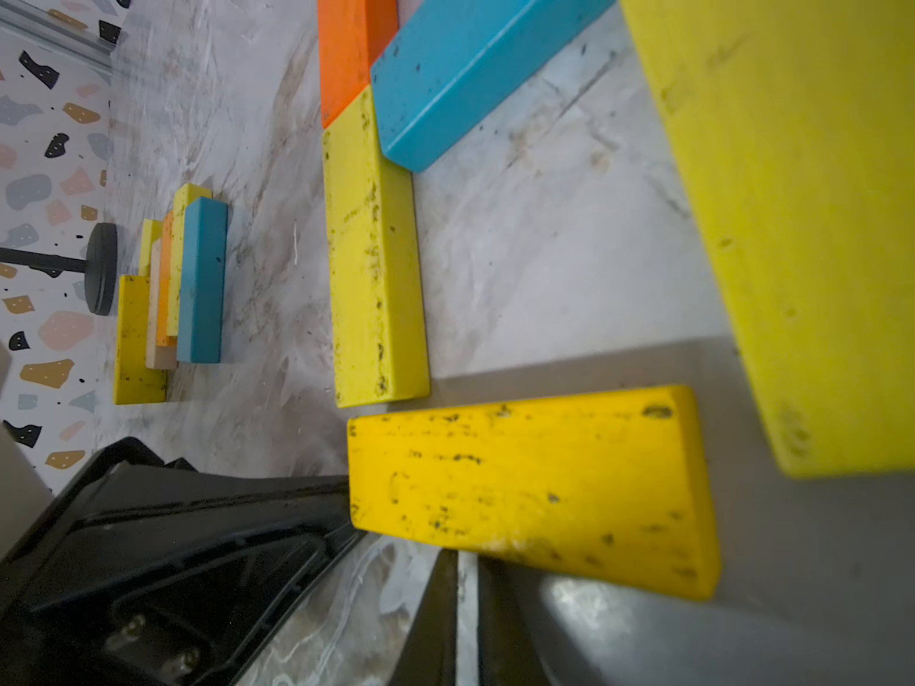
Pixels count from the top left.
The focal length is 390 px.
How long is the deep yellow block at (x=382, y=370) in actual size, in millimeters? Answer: about 88 mm
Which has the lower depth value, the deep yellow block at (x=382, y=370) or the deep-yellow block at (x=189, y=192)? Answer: the deep yellow block
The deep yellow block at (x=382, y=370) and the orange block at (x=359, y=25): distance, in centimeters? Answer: about 10.2 cm
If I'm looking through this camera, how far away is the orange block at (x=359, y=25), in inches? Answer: about 4.8 in
